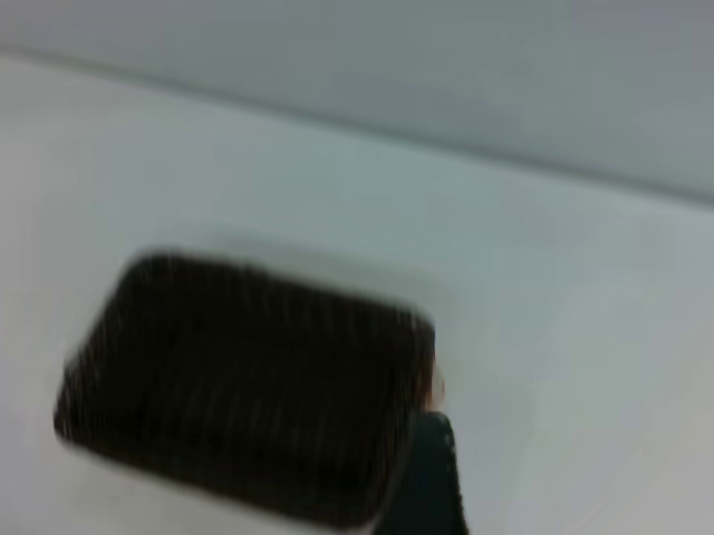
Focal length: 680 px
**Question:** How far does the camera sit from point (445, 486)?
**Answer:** The camera is 9.7 cm from point (445, 486).

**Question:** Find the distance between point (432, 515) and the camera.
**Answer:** It's about 9.0 cm away.

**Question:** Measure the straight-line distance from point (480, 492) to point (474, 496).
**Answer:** Estimated: 0.6 cm.

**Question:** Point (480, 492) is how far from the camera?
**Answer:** Somewhere near 56.4 cm.

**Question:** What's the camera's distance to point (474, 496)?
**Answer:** Roughly 56.3 cm.

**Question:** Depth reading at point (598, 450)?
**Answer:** Its depth is about 57.9 cm.

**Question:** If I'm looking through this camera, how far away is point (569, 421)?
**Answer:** Roughly 59.3 cm from the viewpoint.

